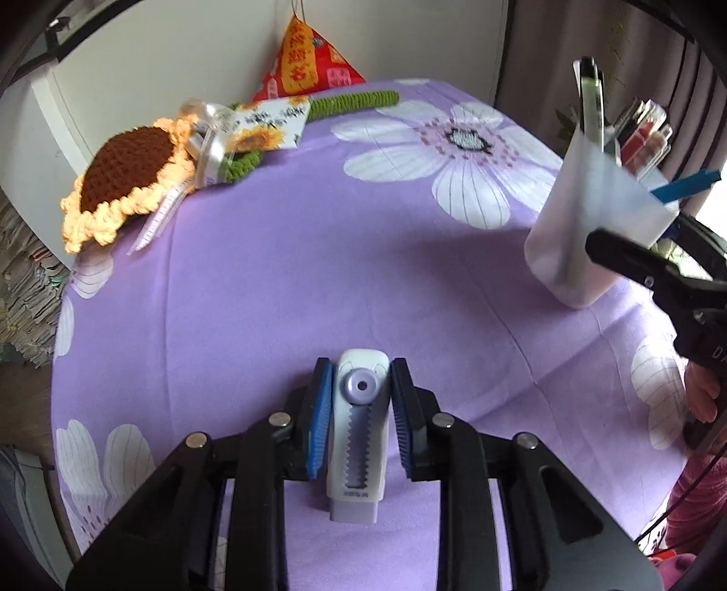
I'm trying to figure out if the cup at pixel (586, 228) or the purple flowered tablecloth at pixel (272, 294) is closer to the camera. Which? the cup
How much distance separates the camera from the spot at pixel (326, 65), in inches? 12.6 inches
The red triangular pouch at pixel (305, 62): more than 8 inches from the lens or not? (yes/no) yes
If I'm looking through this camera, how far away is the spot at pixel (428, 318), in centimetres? 14.5 centimetres
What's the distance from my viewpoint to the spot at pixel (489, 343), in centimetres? 13.5 centimetres
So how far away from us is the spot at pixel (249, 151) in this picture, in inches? 8.0 inches
